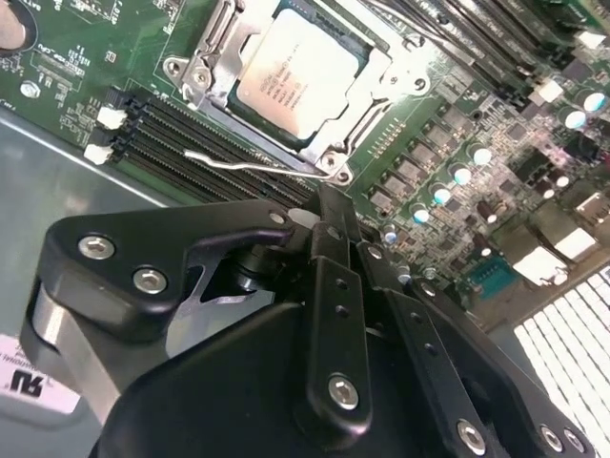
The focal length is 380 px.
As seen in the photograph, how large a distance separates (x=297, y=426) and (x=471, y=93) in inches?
6.48

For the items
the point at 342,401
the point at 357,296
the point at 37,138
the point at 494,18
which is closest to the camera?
the point at 342,401

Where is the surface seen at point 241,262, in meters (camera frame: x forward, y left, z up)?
(0.108, 0.018, -0.010)

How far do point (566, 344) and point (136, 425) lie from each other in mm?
195

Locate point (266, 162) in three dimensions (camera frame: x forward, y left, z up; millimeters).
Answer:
(194, 19, 33)

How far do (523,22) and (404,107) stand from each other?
0.184 ft

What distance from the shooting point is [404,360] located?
8.1 centimetres

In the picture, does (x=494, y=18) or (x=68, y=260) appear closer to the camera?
(x=68, y=260)

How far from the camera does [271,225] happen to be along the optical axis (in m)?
0.11

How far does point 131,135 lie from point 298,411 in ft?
0.53

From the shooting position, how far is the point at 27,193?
0.20m

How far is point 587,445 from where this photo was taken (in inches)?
3.16

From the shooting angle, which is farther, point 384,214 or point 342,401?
point 384,214

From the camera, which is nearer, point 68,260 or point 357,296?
point 68,260

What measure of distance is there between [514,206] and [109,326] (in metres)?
0.20

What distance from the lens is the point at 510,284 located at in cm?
21.7

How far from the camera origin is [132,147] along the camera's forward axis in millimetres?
188

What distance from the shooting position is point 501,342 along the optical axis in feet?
0.68

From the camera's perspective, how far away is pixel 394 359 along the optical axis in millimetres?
84

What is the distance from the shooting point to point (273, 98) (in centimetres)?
16.8

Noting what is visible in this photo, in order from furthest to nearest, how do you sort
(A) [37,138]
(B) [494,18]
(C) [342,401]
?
(A) [37,138] → (B) [494,18] → (C) [342,401]

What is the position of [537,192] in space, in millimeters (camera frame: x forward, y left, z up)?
(198, -124, 18)
